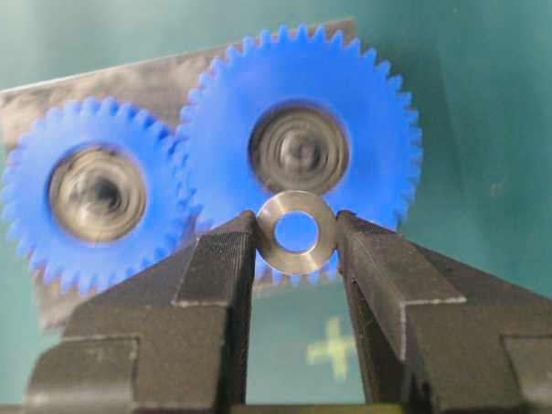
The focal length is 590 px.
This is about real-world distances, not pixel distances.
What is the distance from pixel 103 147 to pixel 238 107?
4.8cm

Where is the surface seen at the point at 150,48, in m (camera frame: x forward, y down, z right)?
(0.262, -0.070, -0.055)

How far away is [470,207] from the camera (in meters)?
0.268

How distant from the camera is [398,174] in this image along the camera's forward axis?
203mm

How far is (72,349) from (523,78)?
0.245m

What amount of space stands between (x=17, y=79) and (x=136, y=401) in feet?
0.729

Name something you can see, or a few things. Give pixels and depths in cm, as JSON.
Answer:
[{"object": "smaller", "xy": [98, 193], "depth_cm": 19.4}, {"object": "small steel washer", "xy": [297, 232], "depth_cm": 20.3}, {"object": "larger", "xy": [300, 149], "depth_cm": 19.8}]

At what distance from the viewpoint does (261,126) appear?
0.662ft

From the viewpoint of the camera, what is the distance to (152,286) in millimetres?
98

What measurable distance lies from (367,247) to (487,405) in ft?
0.157

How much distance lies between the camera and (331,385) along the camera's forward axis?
0.269 metres

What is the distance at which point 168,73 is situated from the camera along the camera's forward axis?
23.8cm

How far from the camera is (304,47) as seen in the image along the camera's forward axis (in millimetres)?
201

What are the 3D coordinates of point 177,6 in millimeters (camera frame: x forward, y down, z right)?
(261, -88, -43)

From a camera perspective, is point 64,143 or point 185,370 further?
point 64,143

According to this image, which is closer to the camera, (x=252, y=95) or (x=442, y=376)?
(x=442, y=376)

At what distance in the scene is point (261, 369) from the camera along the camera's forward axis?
0.268m
